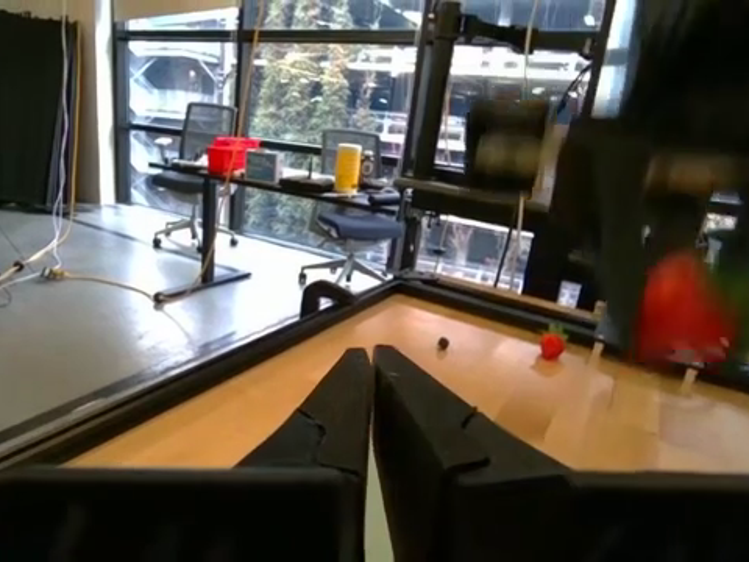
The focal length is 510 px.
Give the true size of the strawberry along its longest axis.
It measures roughly 4.2 cm.
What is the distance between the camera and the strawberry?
About 18.6 cm.
